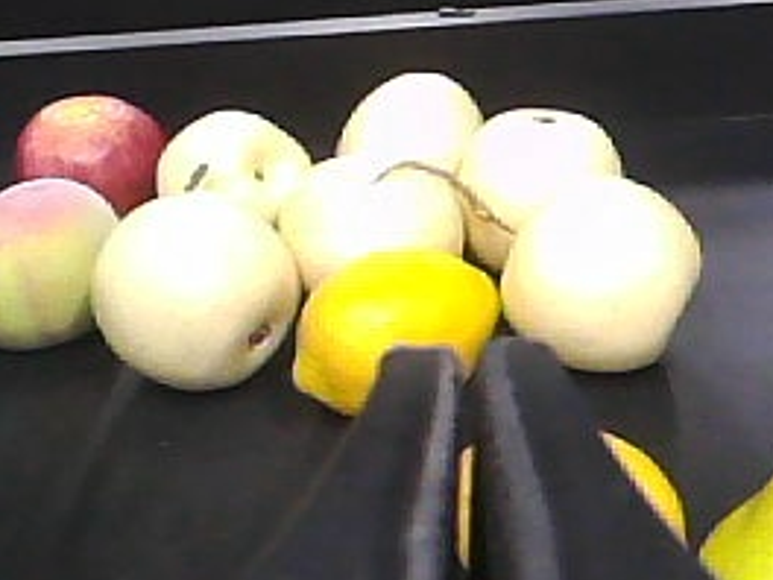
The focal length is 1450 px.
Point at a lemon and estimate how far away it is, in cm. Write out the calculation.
Pixel: (393, 297)
Edge pixels: (297, 357), (492, 284)
Span in the image = √((492 - 297)² + (357 - 284)²) = 208 px
True span ≈ 8.5 cm
Depth = focal length × true span / span in the image = 1450 × 8.5 / 208 = 59.3 cm
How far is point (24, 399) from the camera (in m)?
0.627
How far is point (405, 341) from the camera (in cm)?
56.9
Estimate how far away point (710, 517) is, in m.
0.523
